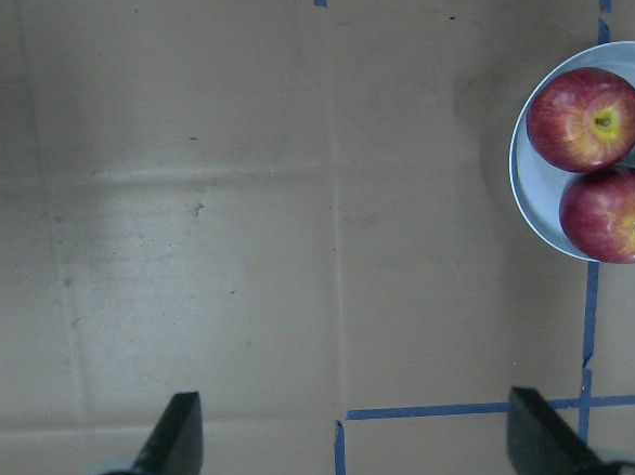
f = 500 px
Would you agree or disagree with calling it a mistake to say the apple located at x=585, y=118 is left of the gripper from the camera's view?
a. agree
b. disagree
a
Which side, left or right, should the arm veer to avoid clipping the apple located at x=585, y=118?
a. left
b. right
a
